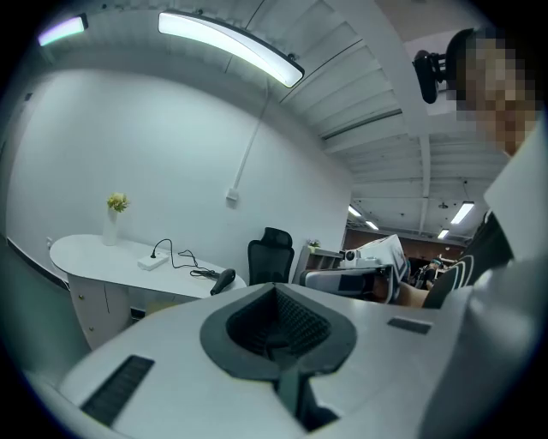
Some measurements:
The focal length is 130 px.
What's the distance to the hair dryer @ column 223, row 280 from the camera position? 0.6 m.
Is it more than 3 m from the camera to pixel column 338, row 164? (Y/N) N.
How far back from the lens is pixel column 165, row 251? 0.8 m.
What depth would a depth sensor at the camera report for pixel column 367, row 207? 3.5 m.
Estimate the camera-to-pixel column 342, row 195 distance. 2.0 m.
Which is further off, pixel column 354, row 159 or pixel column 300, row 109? Pixel column 354, row 159.
